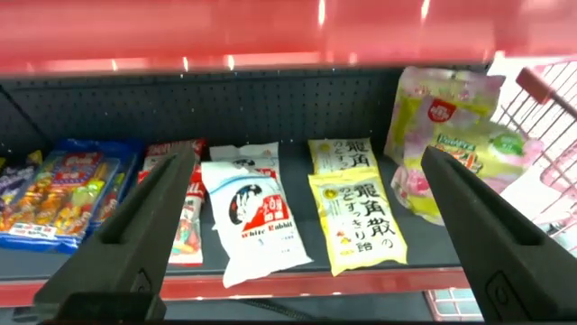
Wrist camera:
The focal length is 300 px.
Looking through the camera, the spot at pixel [288, 281] is about 45 cm away.
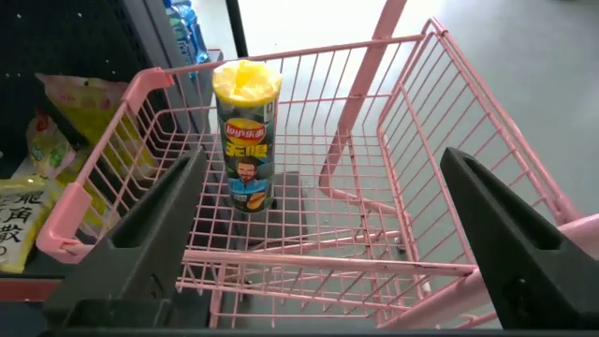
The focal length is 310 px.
Looking through the camera, the spot at pixel [1, 258] is about 46 cm away.
